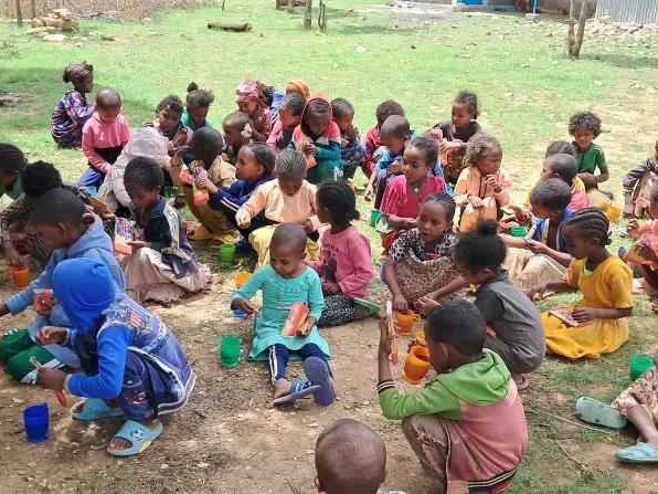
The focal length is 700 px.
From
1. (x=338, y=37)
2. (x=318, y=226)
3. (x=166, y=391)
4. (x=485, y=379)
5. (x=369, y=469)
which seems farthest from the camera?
(x=338, y=37)

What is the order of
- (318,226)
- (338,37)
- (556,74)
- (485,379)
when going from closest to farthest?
(485,379), (318,226), (556,74), (338,37)

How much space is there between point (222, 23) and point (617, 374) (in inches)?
773

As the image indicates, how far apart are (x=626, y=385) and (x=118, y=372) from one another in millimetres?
3378

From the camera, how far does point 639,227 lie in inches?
249

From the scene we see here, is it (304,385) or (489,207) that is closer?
(304,385)

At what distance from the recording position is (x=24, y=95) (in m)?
12.4

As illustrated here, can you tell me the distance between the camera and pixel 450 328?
3.36 m

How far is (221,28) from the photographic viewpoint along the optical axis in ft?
72.3

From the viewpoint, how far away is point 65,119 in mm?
9411

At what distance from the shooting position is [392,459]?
403 centimetres

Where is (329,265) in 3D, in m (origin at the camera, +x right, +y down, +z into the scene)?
(0.00, 0.15, 5.69)

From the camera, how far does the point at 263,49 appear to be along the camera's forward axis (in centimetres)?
1879

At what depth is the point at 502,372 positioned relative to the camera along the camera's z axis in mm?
3393

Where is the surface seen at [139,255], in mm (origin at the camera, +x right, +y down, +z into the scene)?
(-1545, 72, 5722)

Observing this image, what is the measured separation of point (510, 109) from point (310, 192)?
7.56 meters

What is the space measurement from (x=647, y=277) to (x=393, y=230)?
7.59 ft

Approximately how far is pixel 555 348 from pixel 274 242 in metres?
2.22

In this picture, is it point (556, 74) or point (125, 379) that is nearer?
point (125, 379)

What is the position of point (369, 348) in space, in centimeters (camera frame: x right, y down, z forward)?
(31, 77, 533)

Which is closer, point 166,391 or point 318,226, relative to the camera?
point 166,391

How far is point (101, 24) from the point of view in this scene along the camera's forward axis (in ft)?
69.7

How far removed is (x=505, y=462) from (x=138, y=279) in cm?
349
